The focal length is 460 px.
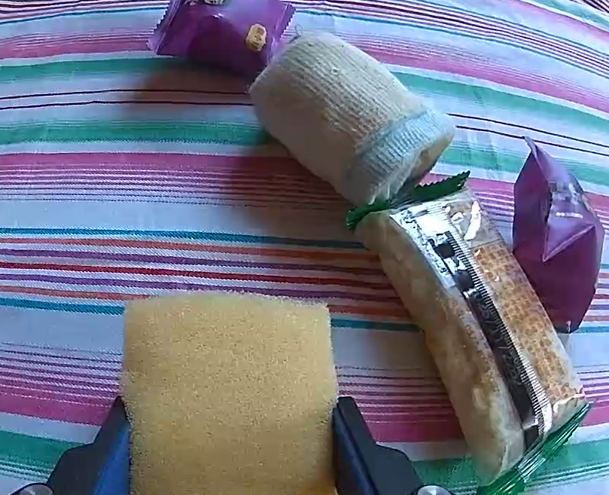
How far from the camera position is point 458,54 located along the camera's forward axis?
23.9 cm

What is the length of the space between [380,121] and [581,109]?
17.4cm

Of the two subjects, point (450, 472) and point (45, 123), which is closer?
point (450, 472)

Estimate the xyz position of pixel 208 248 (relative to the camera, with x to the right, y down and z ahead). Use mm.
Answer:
(-34, 0, 162)

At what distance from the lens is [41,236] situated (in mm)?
155

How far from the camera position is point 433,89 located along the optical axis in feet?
0.727

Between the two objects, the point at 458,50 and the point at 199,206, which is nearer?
the point at 199,206

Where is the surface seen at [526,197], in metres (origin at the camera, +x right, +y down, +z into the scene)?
(0.085, -0.020, 0.161)

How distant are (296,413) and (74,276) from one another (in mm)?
96

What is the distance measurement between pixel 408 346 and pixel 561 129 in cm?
16.3

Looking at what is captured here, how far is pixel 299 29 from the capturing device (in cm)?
23.0

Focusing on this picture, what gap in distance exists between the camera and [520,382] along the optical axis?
12.9cm

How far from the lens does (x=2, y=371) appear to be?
129mm

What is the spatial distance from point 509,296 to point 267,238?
3.45 inches

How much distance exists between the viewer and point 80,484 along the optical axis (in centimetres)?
6.9

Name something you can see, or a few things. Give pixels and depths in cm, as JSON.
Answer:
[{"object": "long snack packet", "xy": [476, 329], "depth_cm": 13.4}, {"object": "beige bandage roll", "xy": [348, 115], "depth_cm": 15.3}, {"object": "yellow sponge", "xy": [232, 420], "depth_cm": 10.4}, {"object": "striped cloth", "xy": [16, 178], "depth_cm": 16.6}]

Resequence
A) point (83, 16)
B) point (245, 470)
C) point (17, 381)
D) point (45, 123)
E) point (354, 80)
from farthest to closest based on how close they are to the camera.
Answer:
point (83, 16)
point (45, 123)
point (354, 80)
point (17, 381)
point (245, 470)

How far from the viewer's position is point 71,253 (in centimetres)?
15.3
